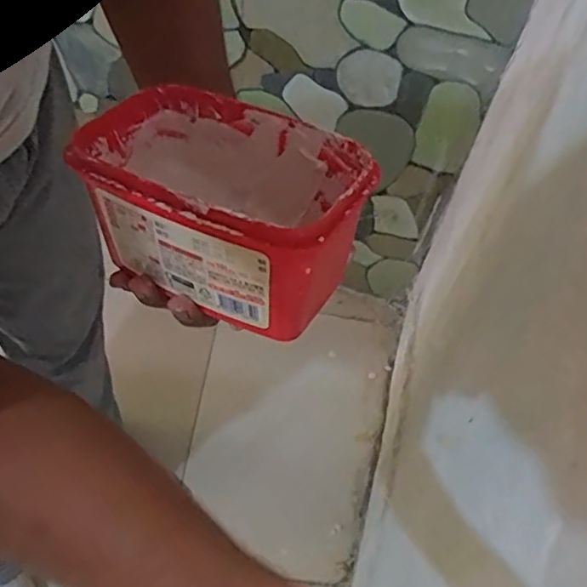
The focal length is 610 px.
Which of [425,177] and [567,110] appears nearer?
[567,110]

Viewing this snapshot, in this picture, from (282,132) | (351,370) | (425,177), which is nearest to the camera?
(282,132)

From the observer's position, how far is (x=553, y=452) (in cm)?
40.9

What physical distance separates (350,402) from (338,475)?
0.529ft

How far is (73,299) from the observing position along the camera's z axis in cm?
85.3

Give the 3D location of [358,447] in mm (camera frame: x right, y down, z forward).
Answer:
(142, 336, 1320)

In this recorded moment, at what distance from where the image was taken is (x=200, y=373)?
1.360 m

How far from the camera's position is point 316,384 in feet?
4.643

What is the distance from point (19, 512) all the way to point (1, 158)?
37.6 cm

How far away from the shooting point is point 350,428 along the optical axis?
1.345 metres

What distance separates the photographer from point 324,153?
350 mm

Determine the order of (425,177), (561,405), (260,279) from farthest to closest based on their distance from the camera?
(425,177)
(561,405)
(260,279)

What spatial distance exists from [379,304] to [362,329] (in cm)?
8.2

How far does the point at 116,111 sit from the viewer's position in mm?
356

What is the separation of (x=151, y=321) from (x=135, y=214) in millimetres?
1093

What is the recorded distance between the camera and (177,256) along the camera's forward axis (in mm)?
328

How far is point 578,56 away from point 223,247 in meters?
0.484

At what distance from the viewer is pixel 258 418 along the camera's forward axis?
4.759ft

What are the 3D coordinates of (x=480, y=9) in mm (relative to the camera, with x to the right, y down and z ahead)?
(281, -428, 913)

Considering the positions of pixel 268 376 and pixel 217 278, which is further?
pixel 268 376

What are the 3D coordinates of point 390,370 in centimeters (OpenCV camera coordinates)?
(22.4, 17.9, 140.6)

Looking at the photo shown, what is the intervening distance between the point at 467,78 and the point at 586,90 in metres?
0.498

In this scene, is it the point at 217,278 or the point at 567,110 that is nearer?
the point at 217,278
